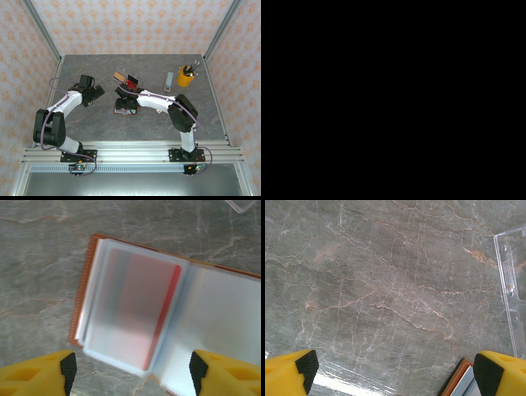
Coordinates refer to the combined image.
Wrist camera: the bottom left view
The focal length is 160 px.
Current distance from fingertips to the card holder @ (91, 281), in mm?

About 75 millimetres

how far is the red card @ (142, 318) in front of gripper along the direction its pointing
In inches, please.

About 1.3 inches

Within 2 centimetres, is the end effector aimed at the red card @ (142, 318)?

Yes

